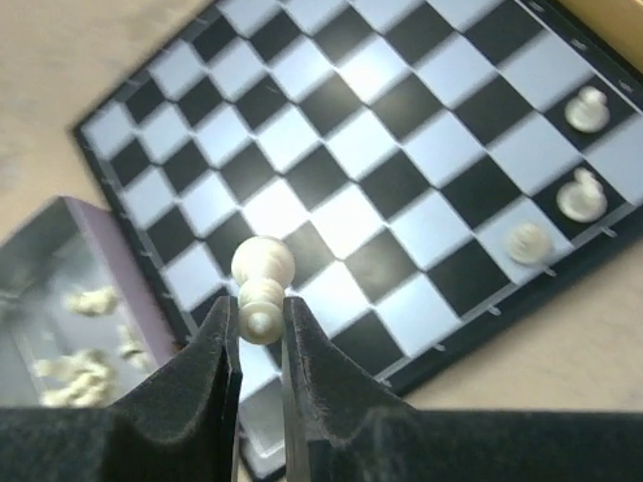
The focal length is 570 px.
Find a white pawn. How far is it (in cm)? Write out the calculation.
Location: (587, 108)
Edges: (575, 97), (605, 127)
Span in pixels = √((605 - 575)² + (127 - 97)²) = 42 px
Real span ≈ 2.0 cm
Distance from the camera = focal length × real span / span in pixels = 570 × 2.0 / 42 = 27.1 cm
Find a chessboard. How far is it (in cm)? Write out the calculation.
Location: (339, 124)
Edges: (157, 298), (569, 14)
Span in pixels = √((569 - 157)² + (298 - 14)²) = 500 px
Real span ≈ 27.6 cm
Distance from the camera = focal length × real span / span in pixels = 570 × 27.6 / 500 = 31.5 cm
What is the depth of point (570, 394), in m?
0.27
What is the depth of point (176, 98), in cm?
37.6
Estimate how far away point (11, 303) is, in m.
0.41
